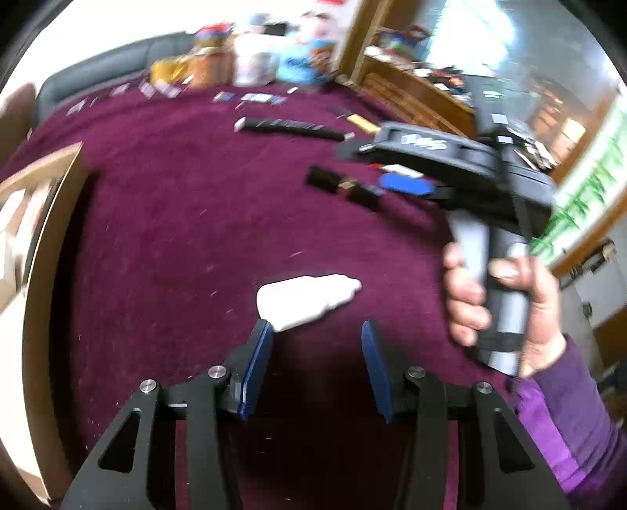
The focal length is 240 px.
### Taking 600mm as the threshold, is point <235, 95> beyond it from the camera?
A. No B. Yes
A.

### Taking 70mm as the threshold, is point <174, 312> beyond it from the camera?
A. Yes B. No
A.

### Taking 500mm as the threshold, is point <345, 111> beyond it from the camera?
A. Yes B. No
B.

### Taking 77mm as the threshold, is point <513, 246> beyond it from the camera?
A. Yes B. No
A.

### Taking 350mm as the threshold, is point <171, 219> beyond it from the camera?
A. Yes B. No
B.

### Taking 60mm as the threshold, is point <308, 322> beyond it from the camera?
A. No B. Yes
B.

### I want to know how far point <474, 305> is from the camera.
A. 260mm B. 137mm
B.

